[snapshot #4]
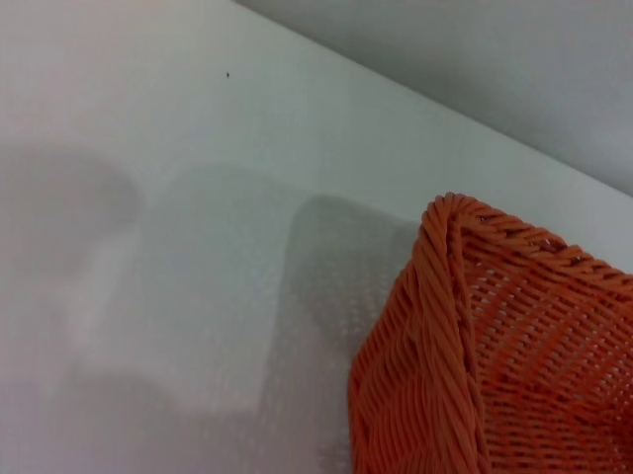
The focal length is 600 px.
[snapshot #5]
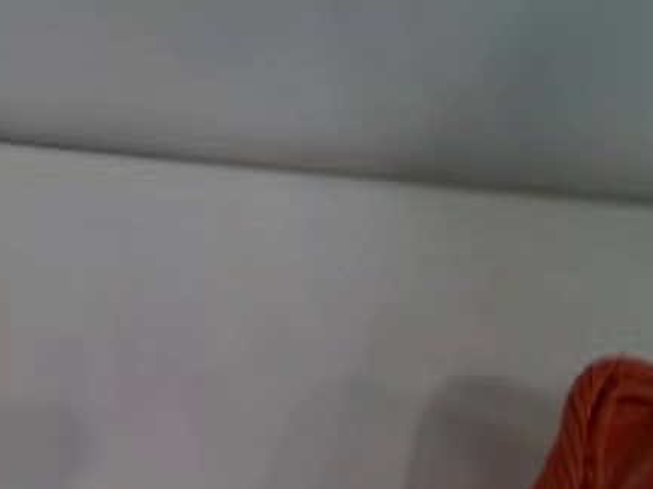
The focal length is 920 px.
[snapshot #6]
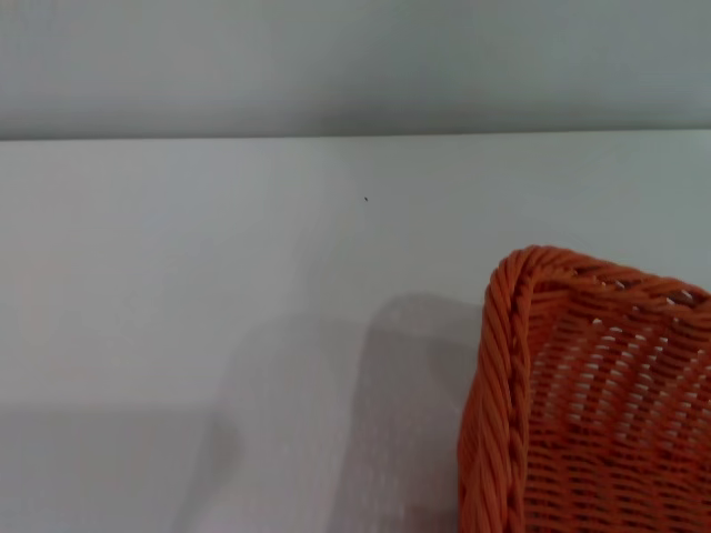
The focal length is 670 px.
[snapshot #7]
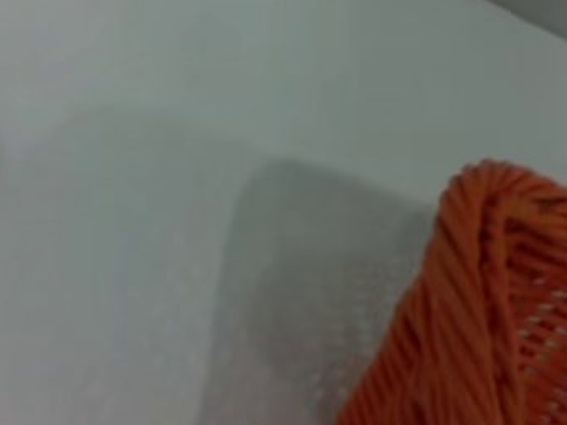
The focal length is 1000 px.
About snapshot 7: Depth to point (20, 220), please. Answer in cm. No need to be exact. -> 28
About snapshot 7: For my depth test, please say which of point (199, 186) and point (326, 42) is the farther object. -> point (326, 42)
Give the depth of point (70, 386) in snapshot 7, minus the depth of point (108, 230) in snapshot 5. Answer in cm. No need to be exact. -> -20
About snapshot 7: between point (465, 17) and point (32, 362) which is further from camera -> point (465, 17)
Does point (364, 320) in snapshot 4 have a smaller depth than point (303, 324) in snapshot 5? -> yep
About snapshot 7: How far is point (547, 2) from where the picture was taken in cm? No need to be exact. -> 45
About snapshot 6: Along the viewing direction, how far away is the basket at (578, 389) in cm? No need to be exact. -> 32
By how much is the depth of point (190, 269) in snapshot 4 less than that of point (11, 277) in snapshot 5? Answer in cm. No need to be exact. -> 14
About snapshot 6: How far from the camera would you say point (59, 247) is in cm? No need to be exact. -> 36
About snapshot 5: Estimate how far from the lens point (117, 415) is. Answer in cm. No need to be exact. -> 40
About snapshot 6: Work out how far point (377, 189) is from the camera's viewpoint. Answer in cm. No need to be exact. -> 42
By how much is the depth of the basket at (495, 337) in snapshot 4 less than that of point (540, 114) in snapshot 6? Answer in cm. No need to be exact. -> 18
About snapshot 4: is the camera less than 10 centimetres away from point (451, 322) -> nope
